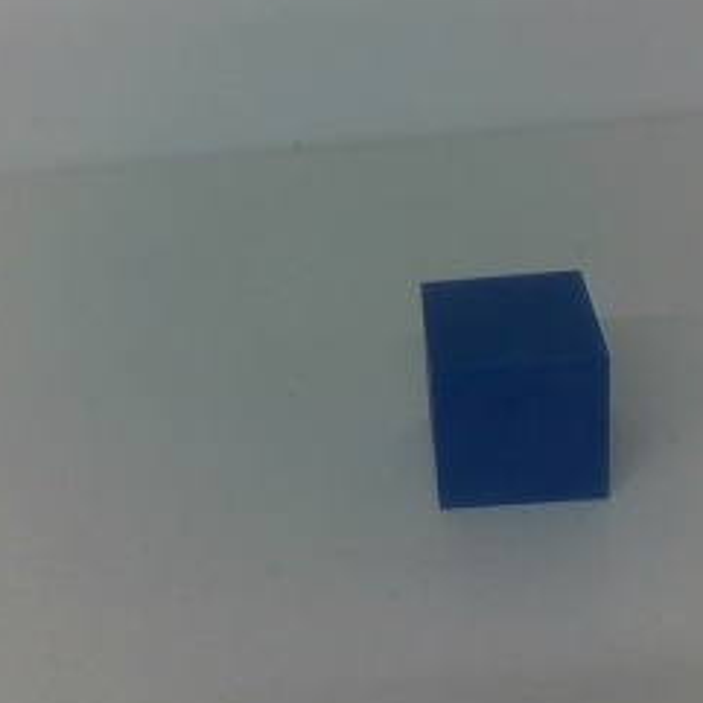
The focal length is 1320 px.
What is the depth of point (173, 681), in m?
0.355
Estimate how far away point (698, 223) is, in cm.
53.5
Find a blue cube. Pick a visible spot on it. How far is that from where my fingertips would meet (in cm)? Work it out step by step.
Where the fingertips would meet: pixel (368, 592), depth ≈ 11.9 cm
Blue cube: pixel (514, 386), depth ≈ 37.4 cm
Ahead = object depth - fingertip depth = 37.4 - 11.9 = 25.5 cm
Right of the fingertips ≈ 5.0 cm
Down from the fingertips ≈ 0.3 cm
Total distance = √(ahead² + right² + down²) = √(25.5² + 5.0² + 0.3²) = 26.0 cm
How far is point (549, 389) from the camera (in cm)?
37.3
